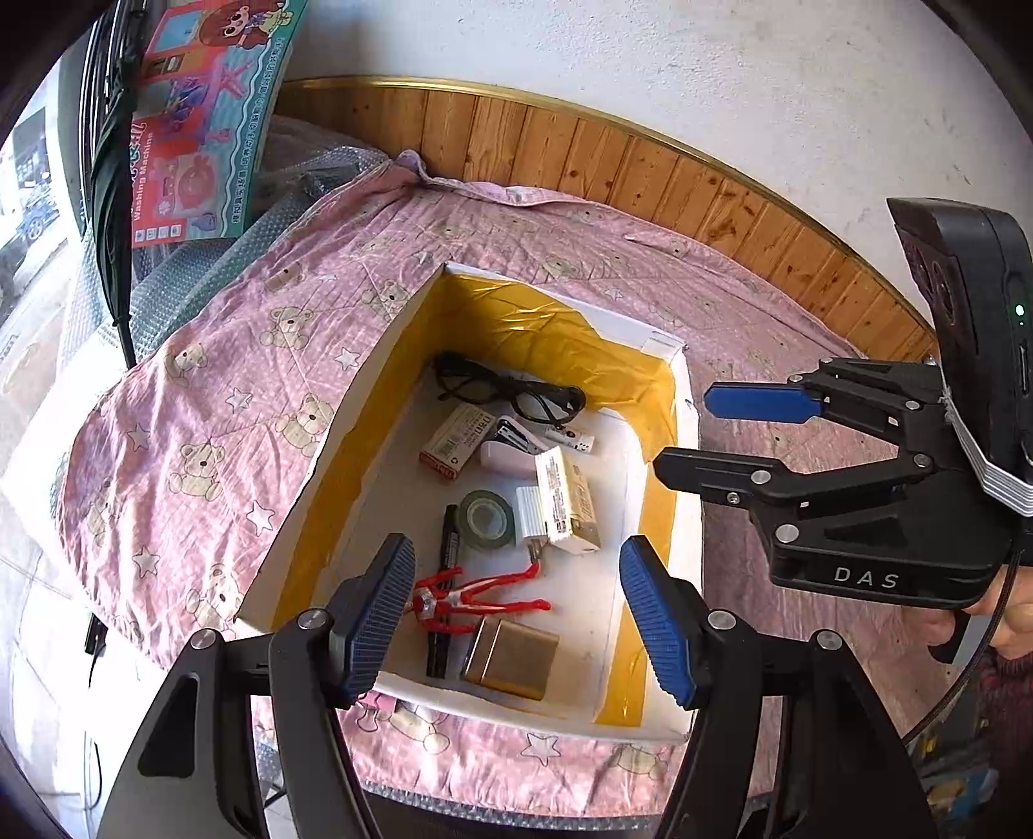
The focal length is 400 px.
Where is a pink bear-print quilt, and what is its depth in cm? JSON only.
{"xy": [212, 426], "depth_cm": 29.8}
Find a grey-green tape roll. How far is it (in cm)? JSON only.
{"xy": [485, 520], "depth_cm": 30.9}
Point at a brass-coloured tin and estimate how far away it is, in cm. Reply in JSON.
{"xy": [509, 659], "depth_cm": 21.8}
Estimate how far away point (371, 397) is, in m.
0.262
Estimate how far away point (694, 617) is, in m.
0.079
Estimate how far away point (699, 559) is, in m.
0.198
